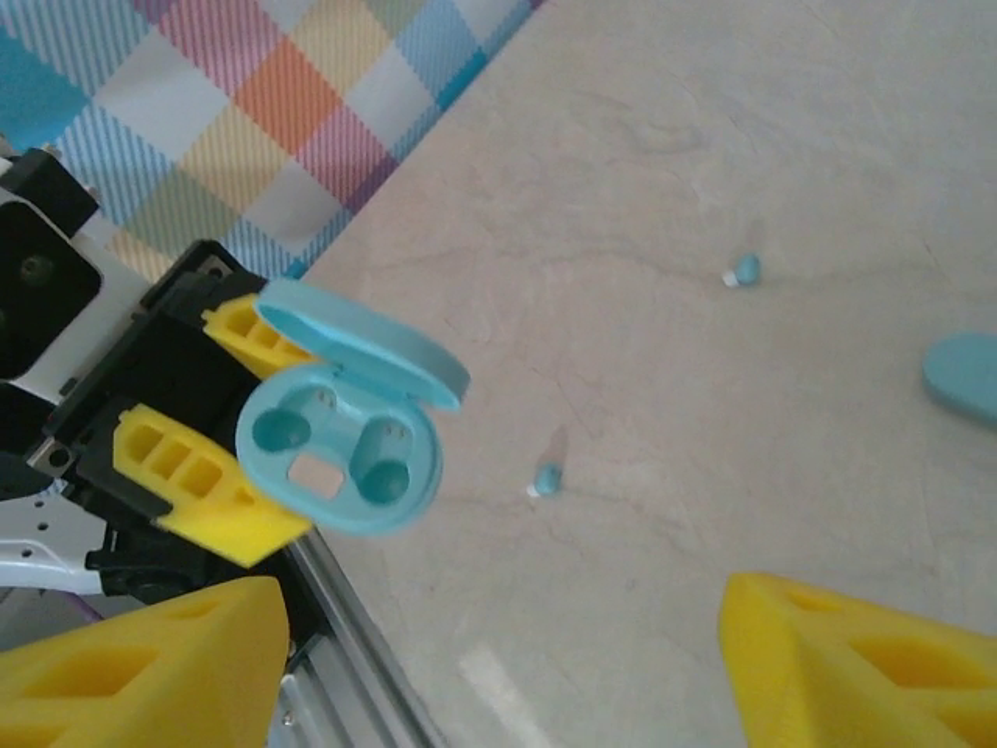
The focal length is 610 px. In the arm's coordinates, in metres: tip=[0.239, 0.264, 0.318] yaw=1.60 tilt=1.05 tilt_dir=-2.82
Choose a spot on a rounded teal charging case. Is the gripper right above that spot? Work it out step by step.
Rounded teal charging case: at (337, 440)
Going straight down, the gripper lands at: (755, 688)
Gap right in the image ≈ -0.062 m
Gap up in the image ≈ 0.051 m
Image right, in the arm's axes = (cos(yaw), sin(yaw)) = (cos(1.60), sin(1.60)) = (-0.029, 1.000)
Image up, in the arm's axes = (-sin(yaw), cos(yaw)) = (-1.000, -0.029)
Move = gap right · image right + gap up · image up = -0.062 · (-0.029, 1.000) + 0.051 · (-1.000, -0.029) = (-0.049, -0.063) m
Target = tip + move = (0.239, 0.264) + (-0.049, -0.063) = (0.190, 0.201) m
Distance to move = √((-0.049)² + (-0.063)²) = 0.080 m
Lined up (within 0.02 m)? 0.080 ≥ 0.02, so no
